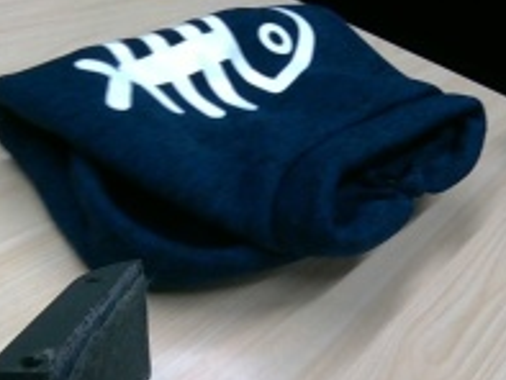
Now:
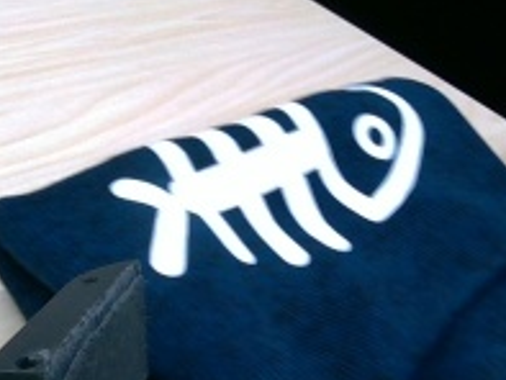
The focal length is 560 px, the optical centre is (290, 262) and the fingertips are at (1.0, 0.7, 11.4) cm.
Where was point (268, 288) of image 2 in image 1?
[193, 125]
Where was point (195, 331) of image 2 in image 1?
[139, 135]
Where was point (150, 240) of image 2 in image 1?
[105, 92]
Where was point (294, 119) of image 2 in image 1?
[210, 25]
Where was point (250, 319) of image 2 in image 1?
[179, 136]
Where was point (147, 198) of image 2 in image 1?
[102, 70]
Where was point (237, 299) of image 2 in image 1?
[170, 126]
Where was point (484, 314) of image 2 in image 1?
[350, 131]
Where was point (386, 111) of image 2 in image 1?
[284, 21]
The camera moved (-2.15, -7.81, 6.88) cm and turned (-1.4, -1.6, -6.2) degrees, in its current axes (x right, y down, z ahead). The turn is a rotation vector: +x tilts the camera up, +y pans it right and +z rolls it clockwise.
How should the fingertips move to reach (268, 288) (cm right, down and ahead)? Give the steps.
In image 1: (193, 125)
Lens distortion: small
Without the rotation = (193, 125) rotated by (1.4, 1.6, 6.2) degrees = (225, 102)
Disparity in y = 102 - 288 = -186 px
Pixels from centre = 102 - 262 = -160 px
Depth = (focal length × move down - pixels from centre × move ahead) / disparity = (560 × (-7.81) - (-160) × 6.88) / (-186) = (-4373.6 - (-1100.8)) / (-186) = -3272.8 / (-186) = 17.6 cm
Right of the camera = (x - centre x) × depth / focal length = (268 - 290) × 17.6 / 560 = -0.7 cm
Down from the camera = (y - centre y) × depth / focal length = (288 - 262) × 17.6 / 560 = 0.8 cm
Offset = (right, down, depth) - fingertips = (-0.7, 0.8, 17.6) - (1.0, 0.7, 11.4) = (-1.7, 0.1, 6.2) cm
If I closed now, would that point be between the fingertips? no
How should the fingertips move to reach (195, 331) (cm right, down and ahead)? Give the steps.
In image 1: (139, 135)
Lens distortion: small
Without the rotation = (139, 135) rotated by (1.4, 1.6, 6.2) degrees = (170, 107)
Disparity in y = 107 - 331 = -224 px
Pixels from centre = 107 - 262 = -155 px
Depth = (focal length × move down - pixels from centre × move ahead) / disparity = (560 × (-7.81) - (-155) × 6.88) / (-224) = (-4373.6 - (-1066.4)) / (-224) = -3307.2 / (-224) = 14.8 cm
Right of the camera = (x - centre x) × depth / focal length = (195 - 290) × 14.8 / 560 = -2.5 cm
Down from the camera = (y - centre y) × depth / focal length = (331 - 262) × 14.8 / 560 = 1.8 cm
Offset = (right, down, depth) - fingertips = (-2.5, 1.8, 14.8) - (1.0, 0.7, 11.4) = (-3.5, 1.1, 3.4) cm
If I closed now, would that point be between the fingertips? no
